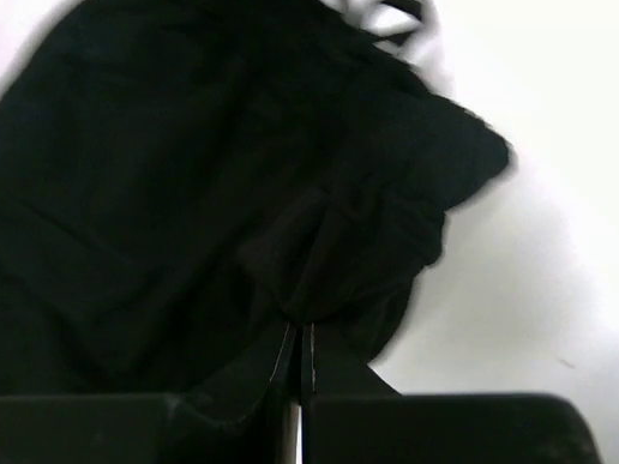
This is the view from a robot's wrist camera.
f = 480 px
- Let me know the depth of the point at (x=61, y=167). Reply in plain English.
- From the lens, the point at (x=61, y=167) is about 316 millimetres away.
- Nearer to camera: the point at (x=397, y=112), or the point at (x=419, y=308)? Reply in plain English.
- From the camera's viewpoint, the closer of the point at (x=397, y=112) and the point at (x=419, y=308) is the point at (x=397, y=112).
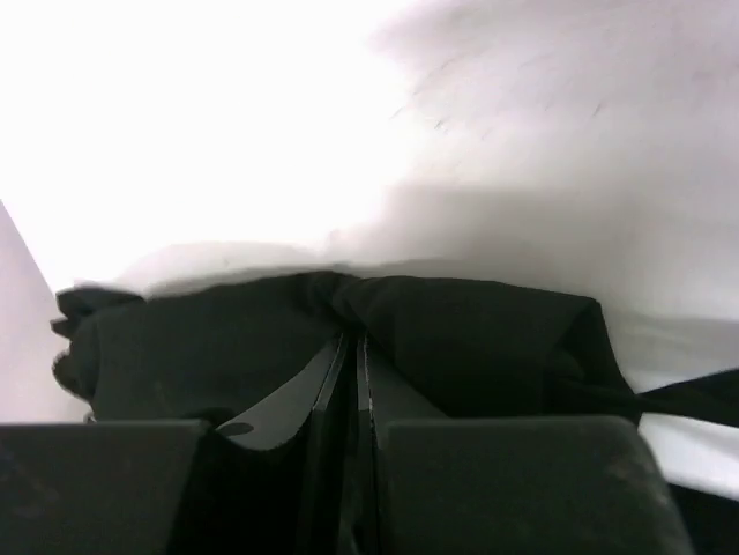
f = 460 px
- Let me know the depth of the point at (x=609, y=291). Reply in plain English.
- From the lens, the point at (x=609, y=291) is about 104 millimetres away.
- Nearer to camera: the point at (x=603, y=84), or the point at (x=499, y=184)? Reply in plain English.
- From the camera's viewpoint, the closer of the point at (x=603, y=84) and the point at (x=499, y=184) is the point at (x=603, y=84).
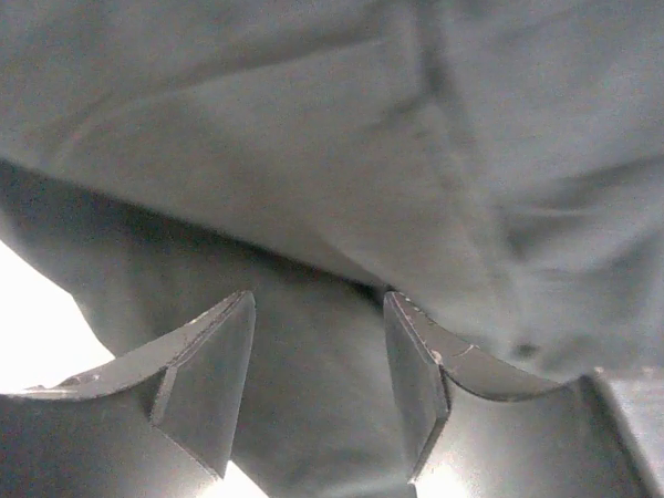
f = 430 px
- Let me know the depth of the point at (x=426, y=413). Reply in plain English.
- From the lens, the point at (x=426, y=413) is about 87 millimetres away.
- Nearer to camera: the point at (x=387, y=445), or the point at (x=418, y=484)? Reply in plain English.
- From the camera's viewpoint, the closer of the point at (x=387, y=445) and the point at (x=418, y=484) is the point at (x=418, y=484).
